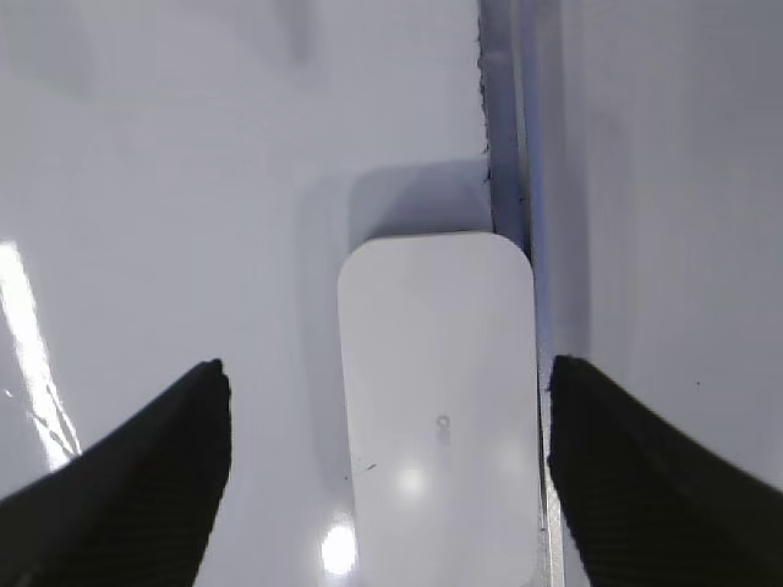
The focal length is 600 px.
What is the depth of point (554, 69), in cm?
20.1
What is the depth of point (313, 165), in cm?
20.5
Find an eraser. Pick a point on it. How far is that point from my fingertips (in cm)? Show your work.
Where the fingertips would meet: at (388, 397), depth: about 12.1 cm
Eraser: at (438, 404), depth: about 19.9 cm
Forward = object depth - fingertip depth = 19.9 - 12.1 = 7.8 cm
Right of the fingertips: about 1.6 cm
Down from the fingertips: about 1.9 cm
Straight-line distance = sqrt(forward^2 + right^2 + down^2) = sqrt(7.8^2 + 1.6^2 + 1.9^2) = 8.2 cm
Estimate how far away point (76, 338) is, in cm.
22.1
